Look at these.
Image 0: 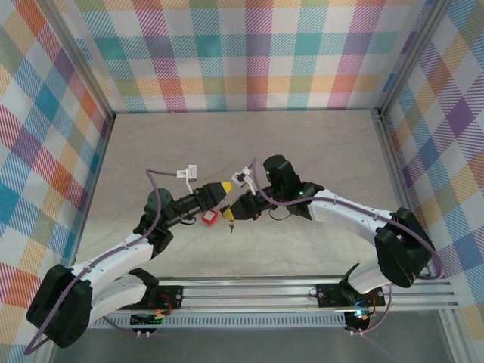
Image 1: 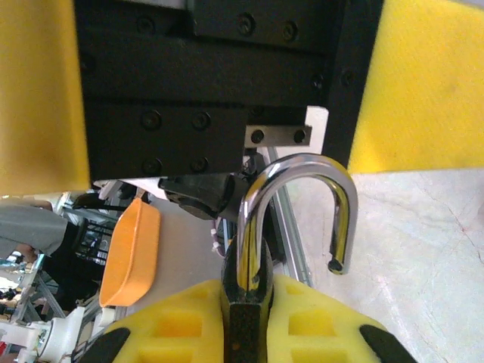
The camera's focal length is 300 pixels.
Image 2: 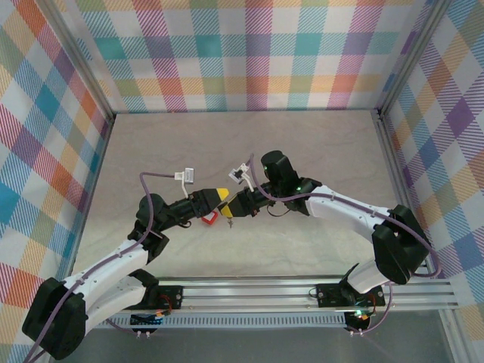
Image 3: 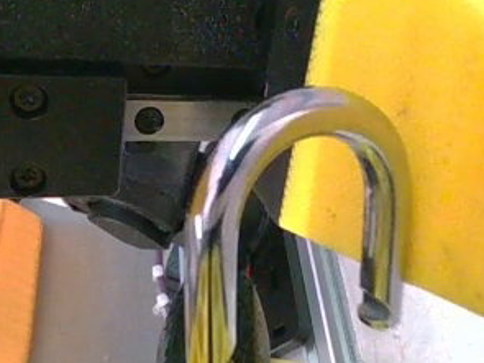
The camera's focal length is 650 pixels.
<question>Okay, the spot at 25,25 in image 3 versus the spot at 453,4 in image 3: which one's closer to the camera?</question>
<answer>the spot at 453,4 in image 3</answer>
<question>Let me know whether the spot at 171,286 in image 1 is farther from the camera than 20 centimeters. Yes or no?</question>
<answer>yes</answer>
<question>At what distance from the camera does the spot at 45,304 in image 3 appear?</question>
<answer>66.8 centimeters</answer>
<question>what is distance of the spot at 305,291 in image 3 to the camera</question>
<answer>39.6 centimeters</answer>
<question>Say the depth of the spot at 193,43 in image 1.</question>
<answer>9.0 centimeters</answer>
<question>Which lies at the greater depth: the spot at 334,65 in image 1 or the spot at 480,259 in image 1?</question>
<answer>the spot at 480,259 in image 1</answer>
